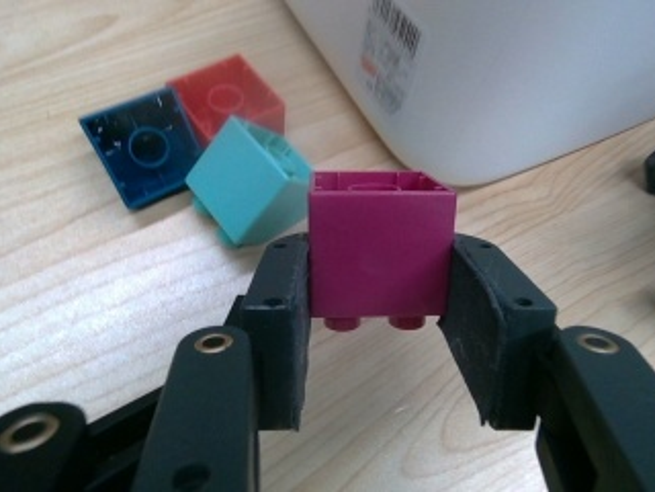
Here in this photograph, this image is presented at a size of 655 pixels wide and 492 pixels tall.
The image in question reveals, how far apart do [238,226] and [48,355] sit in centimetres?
6.9

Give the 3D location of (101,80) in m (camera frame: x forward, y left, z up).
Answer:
(0.186, 0.095, 0.069)

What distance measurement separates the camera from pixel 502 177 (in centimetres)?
17.2

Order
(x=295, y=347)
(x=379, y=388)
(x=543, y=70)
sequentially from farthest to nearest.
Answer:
(x=379, y=388) > (x=543, y=70) > (x=295, y=347)

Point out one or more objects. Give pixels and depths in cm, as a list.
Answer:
- red block (228, 95): 16.4 cm
- blue block (138, 146): 15.0 cm
- teal block (248, 183): 14.1 cm
- magenta block (381, 244): 9.3 cm

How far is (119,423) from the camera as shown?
63mm

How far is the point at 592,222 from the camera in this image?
18.2cm

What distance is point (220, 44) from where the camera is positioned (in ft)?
0.670

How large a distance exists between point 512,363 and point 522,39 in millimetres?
83

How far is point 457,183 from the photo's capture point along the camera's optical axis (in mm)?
168

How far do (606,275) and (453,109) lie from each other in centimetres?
9.5

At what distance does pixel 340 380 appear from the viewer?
0.141 meters

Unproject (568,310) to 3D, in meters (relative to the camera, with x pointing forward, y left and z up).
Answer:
(0.162, -0.089, -0.024)

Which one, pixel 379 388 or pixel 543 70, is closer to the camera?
pixel 543 70

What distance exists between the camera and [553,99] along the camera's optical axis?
5.23 inches

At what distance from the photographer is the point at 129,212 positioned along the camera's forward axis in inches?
6.30

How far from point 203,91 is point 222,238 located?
2.17 inches

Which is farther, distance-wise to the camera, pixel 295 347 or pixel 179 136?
pixel 179 136
